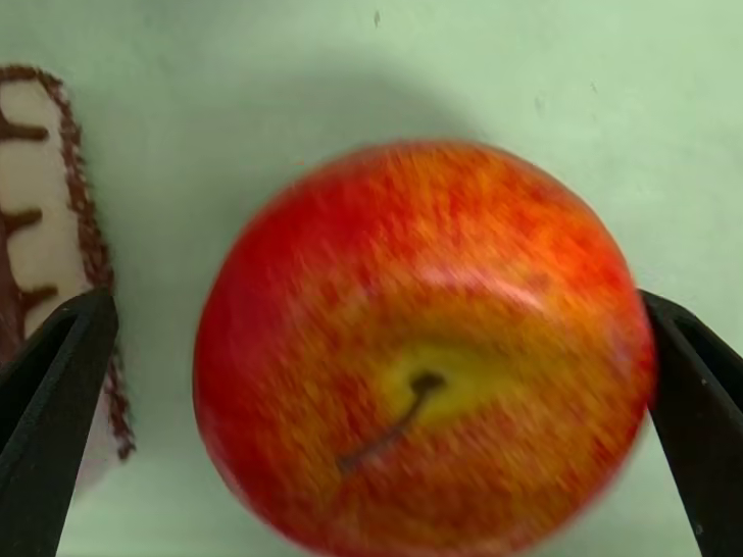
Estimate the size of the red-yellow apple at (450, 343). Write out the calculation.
Actual span ≈ 6.9 cm
Edges: (214, 462), (622, 258)
Span in pixels = √((622 − 214)² + (462 − 258)²) = 456 px
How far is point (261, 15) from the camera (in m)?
0.15
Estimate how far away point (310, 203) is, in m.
0.09
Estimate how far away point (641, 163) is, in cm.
14.7
